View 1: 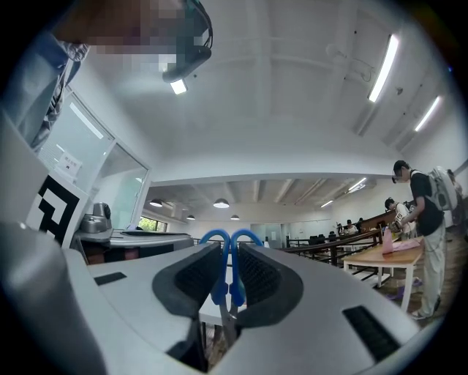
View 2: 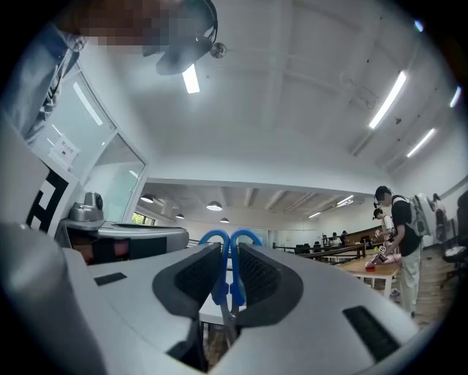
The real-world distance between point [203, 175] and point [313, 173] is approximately 2.24 meters.
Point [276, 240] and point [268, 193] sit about 3.50 meters from each other.
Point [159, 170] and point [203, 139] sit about 1.23 meters from each other.
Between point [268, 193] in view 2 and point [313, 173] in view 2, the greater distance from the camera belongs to point [268, 193] in view 2.
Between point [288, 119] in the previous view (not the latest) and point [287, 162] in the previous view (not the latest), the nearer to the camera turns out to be point [287, 162] in the previous view (not the latest).
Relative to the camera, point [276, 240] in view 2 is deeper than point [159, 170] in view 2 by 4.56 meters.
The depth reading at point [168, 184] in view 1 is 2.21 meters.
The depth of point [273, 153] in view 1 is 1.96 meters.
